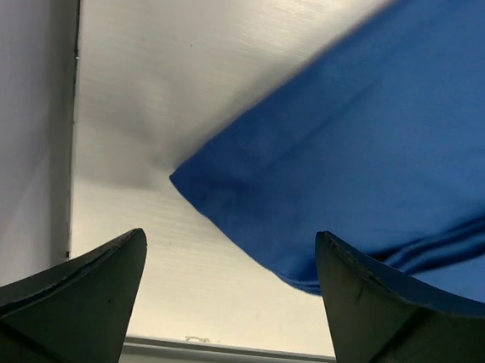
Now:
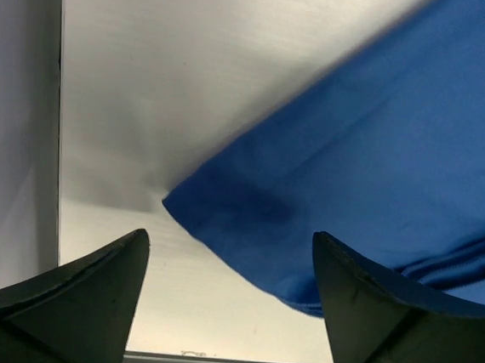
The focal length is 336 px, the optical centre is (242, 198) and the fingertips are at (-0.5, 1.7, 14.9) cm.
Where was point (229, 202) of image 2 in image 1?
[232, 179]
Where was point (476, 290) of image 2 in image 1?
[471, 268]
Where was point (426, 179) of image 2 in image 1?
[419, 158]
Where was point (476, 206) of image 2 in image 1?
[471, 186]
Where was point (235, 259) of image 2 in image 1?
[238, 236]
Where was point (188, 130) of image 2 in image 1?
[191, 113]
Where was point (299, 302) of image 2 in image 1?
[300, 279]
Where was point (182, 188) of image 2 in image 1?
[188, 165]
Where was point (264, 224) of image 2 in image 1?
[264, 201]
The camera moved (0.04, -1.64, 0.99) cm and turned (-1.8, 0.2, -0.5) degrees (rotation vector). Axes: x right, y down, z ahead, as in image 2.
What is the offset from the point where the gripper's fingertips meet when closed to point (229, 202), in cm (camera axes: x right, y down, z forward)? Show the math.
In image 1: (232, 179)
Lens distortion: small
With the camera's turn undone = (232, 179) rotated by (1.8, -0.2, 0.5) degrees = (231, 168)
Parallax in y = 168 - 202 = -34 px
Pixels from centre = 168 - 198 = -30 px
Depth = (focal length * move down - pixels from centre * move ahead) / parallax = (336 * (-1.64) - (-30) * 0.99) / (-34) = (-551.04 - (-29.7)) / (-34) = -521.34 / (-34) = 15.3 cm
Right of the camera = (x - centre x) * depth / focal length = (229 - 242) * 15.3 / 336 = -0.6 cm
Down from the camera = (y - centre y) * depth / focal length = (202 - 198) * 15.3 / 336 = 0.2 cm
From the fingertips = (right, down, depth) - fingertips = (-0.6, 0.2, 15.3) - (-0.5, 1.7, 14.9) = (-0.1, -1.5, 0.4) cm
Between the fingers? maybe
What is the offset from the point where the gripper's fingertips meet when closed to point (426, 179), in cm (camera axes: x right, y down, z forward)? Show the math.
In image 1: (419, 158)
Lens distortion: small
With the camera's turn undone = (419, 158) rotated by (1.8, -0.2, 0.5) degrees = (419, 149)
Parallax in y = 149 - 179 = -30 px
Pixels from centre = 149 - 198 = -49 px
Depth = (focal length * move down - pixels from centre * move ahead) / parallax = (336 * (-1.64) - (-49) * 0.99) / (-30) = (-551.04 - (-48.51)) / (-30) = -502.53 / (-30) = 16.8 cm
Right of the camera ≈ 9.4 cm
Down from the camera ≈ -0.9 cm
From the fingertips = (right, down, depth) - fingertips = (9.4, -0.9, 16.8) - (-0.5, 1.7, 14.9) = (9.9, -2.6, 1.9) cm
Between the fingers? no
